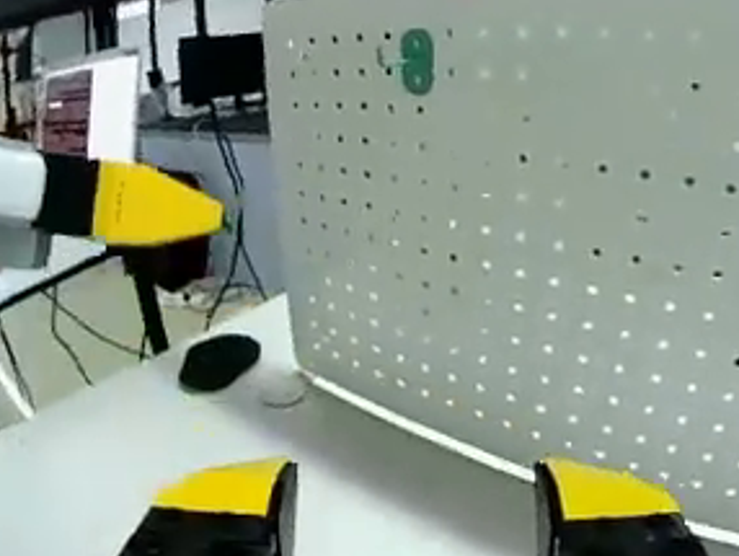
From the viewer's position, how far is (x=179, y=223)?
0.585 ft

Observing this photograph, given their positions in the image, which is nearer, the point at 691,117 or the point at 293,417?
the point at 691,117

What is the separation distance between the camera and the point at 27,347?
204.7 centimetres

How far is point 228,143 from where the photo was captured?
2.39 m

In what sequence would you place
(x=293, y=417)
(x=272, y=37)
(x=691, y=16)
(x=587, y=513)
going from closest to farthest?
(x=587, y=513) < (x=691, y=16) < (x=272, y=37) < (x=293, y=417)

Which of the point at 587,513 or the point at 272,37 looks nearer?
the point at 587,513

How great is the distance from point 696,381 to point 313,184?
12.98 inches

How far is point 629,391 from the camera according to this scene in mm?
325

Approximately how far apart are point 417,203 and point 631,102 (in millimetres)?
170

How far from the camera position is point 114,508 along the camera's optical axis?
392mm

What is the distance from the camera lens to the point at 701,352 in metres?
0.28

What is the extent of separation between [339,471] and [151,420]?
0.665ft

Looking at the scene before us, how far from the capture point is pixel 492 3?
292mm

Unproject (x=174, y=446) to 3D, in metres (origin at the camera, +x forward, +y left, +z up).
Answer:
(0.471, 0.181, -0.160)

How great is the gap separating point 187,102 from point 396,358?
2.64m

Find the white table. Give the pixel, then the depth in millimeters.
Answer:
(453, 505), 394 millimeters

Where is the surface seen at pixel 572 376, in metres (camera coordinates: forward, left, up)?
(0.350, -0.136, -0.069)

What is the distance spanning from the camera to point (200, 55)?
2.62 metres
